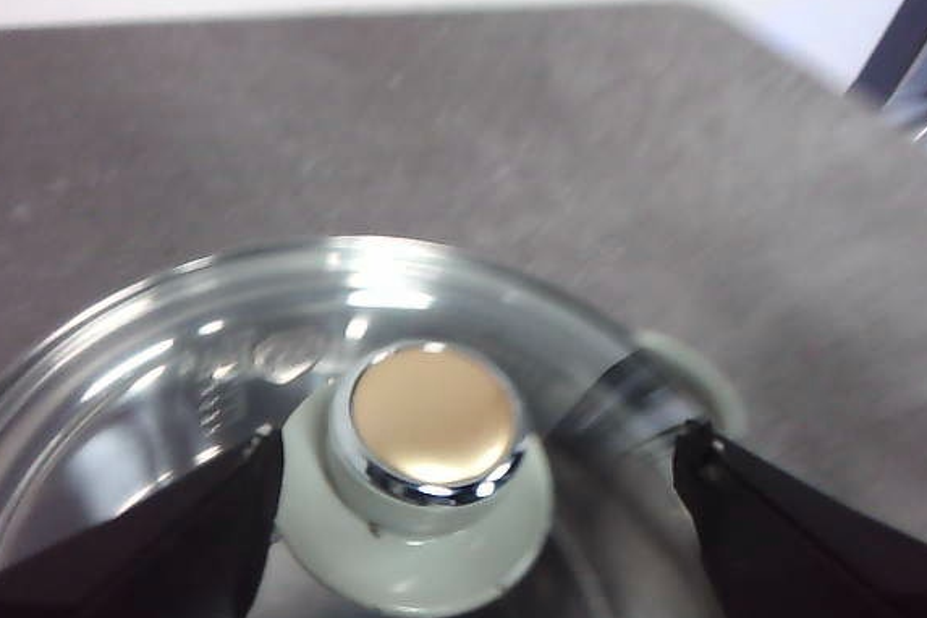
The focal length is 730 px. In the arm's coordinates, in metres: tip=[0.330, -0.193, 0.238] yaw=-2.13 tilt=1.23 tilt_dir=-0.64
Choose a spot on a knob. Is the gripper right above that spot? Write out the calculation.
Knob: at (431, 447)
Going straight down, the gripper lands at: (433, 592)
Error right in the image ~ -0.006 m
Error up in the image ~ 0.020 m
Image right, in the arm's axes = (cos(yaw), sin(yaw)) = (cos(-2.13), sin(-2.13)) = (-0.531, -0.848)
Image up, in the arm's axes = (-sin(yaw), cos(yaw)) = (0.848, -0.531)
Move = error right * image right + error up * image up = -0.006 * (-0.531, -0.848) + 0.020 * (0.848, -0.531) = (0.020, -0.006) m
Target = tip + move = (0.330, -0.193) + (0.020, -0.006) = (0.350, -0.199) m
Length of the move = sqrt(0.020**2 + (-0.006)**2) = 0.021 m
Lined up (within 0.02 m)? 0.021 >= 0.02, so no
